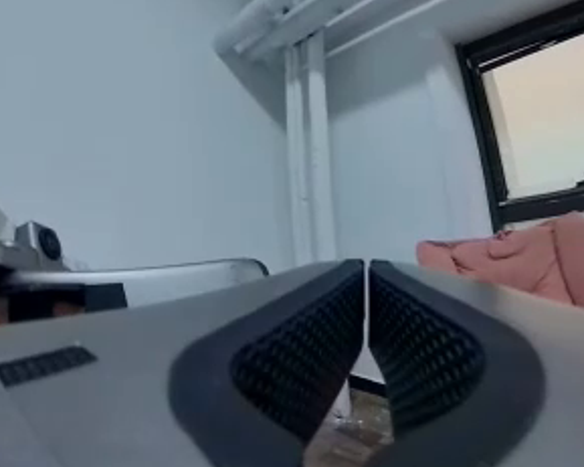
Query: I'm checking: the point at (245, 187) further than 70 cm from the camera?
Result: yep
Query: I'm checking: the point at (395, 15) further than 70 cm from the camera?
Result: yep
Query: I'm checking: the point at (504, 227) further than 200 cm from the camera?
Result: nope
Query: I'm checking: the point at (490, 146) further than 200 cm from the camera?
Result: nope
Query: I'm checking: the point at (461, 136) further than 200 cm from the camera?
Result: nope
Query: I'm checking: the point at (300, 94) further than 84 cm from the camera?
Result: yep
